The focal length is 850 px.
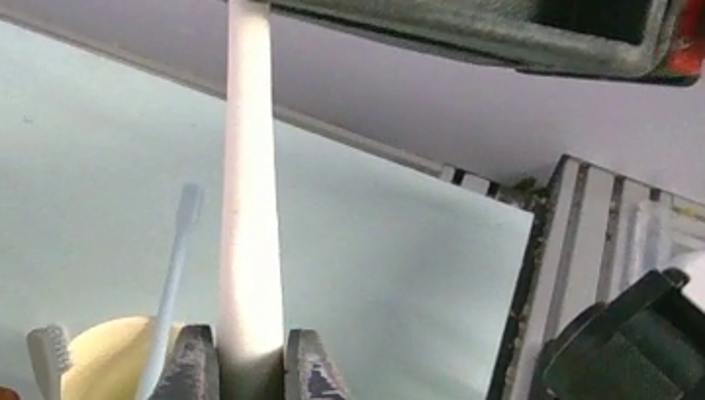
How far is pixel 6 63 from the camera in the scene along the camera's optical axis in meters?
0.670

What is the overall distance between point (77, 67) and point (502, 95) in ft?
1.150

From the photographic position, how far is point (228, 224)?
0.455 feet

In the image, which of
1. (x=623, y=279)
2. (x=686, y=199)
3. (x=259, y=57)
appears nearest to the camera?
(x=259, y=57)

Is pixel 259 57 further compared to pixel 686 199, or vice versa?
pixel 686 199

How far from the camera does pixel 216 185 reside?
2.006ft

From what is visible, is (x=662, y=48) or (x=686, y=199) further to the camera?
(x=686, y=199)

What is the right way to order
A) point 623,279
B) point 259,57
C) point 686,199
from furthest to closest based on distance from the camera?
point 686,199
point 623,279
point 259,57

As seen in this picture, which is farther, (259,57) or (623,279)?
(623,279)

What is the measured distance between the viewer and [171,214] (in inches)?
22.82

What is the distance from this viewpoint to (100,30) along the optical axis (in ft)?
2.551

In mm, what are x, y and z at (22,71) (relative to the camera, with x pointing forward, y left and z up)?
(669, 269, 104)

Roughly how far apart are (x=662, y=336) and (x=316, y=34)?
428mm

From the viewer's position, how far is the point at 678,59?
0.146 metres

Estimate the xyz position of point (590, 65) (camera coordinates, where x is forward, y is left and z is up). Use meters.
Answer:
(0.142, -0.038, 0.022)

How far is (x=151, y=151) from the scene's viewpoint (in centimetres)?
62.6

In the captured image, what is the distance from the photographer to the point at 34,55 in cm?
68.7

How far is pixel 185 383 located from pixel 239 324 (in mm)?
25

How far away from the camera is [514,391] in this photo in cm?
52.4

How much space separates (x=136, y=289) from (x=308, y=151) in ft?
0.652

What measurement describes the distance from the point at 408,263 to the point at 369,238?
0.034 metres

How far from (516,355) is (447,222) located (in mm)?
127

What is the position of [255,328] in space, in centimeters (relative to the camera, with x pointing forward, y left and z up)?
(13.3, 1.6, -2.1)
